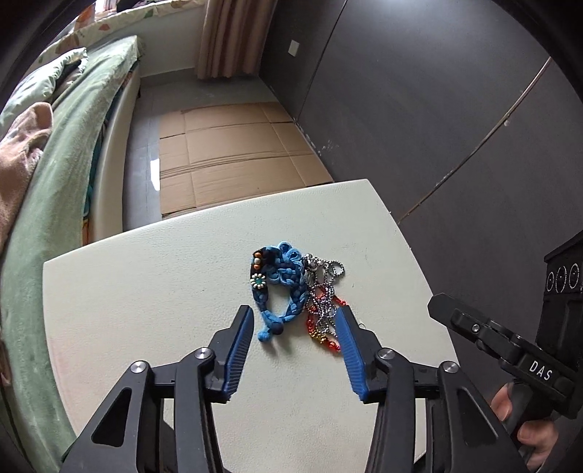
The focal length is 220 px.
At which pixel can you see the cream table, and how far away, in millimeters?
(146, 291), 166 millimeters

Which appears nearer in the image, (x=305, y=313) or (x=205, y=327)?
(x=205, y=327)

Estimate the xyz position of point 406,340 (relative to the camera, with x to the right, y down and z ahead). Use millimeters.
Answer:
(123, 95, 209)

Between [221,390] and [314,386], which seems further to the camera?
[314,386]

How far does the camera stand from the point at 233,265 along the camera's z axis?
199mm

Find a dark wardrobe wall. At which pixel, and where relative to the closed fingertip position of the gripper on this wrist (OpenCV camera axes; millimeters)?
(437, 109), offset (378, -410, 273)

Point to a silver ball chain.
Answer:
[324,291]

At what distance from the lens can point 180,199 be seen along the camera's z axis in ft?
2.30

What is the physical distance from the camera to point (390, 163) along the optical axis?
2.033 ft

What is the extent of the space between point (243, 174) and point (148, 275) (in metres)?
0.71

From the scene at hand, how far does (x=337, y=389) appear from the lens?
174 millimetres

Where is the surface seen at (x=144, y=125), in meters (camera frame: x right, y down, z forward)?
(-0.744, -0.638, 0.802)

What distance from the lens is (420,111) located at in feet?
1.48

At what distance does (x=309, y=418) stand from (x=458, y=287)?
569mm

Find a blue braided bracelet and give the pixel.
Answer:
(288, 280)

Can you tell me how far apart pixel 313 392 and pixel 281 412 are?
3.4 cm

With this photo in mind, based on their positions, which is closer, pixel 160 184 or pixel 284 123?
pixel 160 184

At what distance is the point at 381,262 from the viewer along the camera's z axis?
9.48 inches

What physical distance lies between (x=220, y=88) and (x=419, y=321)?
150.8cm

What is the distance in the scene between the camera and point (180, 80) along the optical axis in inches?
40.45

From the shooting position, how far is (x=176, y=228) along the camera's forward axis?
198 millimetres

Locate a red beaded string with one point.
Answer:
[310, 324]
